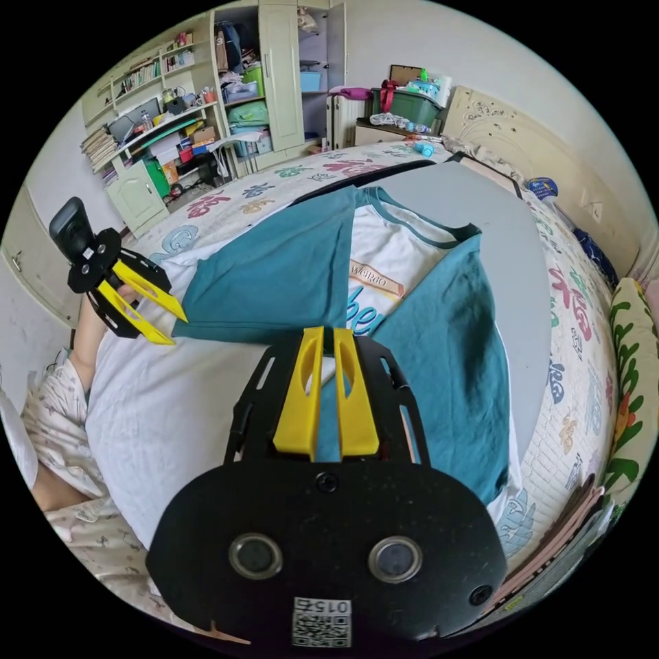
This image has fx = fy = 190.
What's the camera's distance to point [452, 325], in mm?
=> 215 millimetres
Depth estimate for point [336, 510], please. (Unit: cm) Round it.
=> 4 centimetres
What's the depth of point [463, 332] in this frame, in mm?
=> 206 millimetres
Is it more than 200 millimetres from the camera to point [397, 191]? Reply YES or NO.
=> YES
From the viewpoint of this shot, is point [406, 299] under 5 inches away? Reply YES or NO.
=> NO
